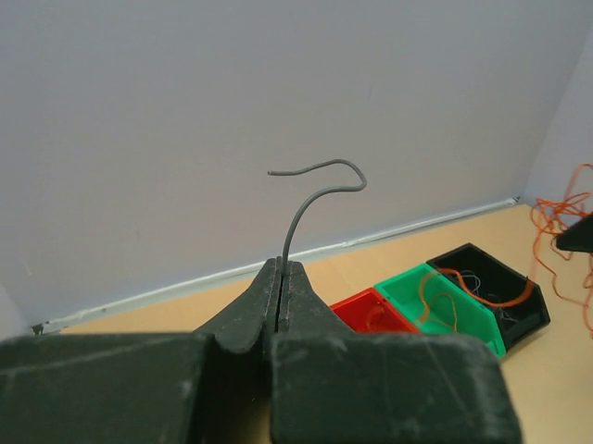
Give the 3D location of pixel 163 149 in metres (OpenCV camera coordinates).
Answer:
(-0.209, -0.120, 0.555)

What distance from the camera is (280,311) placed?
0.092 m

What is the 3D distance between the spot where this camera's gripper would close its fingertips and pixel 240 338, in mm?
79

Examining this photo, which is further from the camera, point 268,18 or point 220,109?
point 220,109

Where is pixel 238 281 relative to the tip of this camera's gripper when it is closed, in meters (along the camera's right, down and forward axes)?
(-0.113, 0.091, 0.561)

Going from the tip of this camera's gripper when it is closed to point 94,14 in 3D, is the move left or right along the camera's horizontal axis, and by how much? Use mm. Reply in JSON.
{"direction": "left", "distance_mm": 242}

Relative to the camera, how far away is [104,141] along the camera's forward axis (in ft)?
1.696

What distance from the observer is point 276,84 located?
0.570m

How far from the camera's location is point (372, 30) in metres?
0.581

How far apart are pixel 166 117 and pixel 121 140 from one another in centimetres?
7.2

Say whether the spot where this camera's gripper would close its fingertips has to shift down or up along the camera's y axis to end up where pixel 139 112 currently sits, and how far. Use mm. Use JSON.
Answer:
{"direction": "up", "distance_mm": 180}

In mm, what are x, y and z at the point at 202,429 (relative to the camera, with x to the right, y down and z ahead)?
(-10, 22, 39)

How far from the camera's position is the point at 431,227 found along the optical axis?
2.888 ft

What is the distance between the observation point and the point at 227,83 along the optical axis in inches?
21.25

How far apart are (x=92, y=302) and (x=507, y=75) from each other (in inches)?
36.57

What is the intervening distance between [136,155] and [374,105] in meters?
0.417

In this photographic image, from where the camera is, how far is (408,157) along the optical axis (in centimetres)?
76.1

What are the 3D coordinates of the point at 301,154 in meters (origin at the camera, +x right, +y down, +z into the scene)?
(0.004, -0.131, 0.657)

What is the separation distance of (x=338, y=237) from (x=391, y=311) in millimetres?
284

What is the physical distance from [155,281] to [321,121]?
1.398 ft

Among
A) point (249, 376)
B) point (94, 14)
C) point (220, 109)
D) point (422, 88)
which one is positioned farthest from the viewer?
point (422, 88)

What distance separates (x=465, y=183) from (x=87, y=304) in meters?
0.859

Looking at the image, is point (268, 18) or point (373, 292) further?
point (373, 292)

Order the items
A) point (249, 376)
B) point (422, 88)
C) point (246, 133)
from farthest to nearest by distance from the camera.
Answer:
point (422, 88)
point (246, 133)
point (249, 376)

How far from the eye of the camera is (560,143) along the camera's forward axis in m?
0.875

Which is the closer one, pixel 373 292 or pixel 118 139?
pixel 118 139

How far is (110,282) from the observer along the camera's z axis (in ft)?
2.120
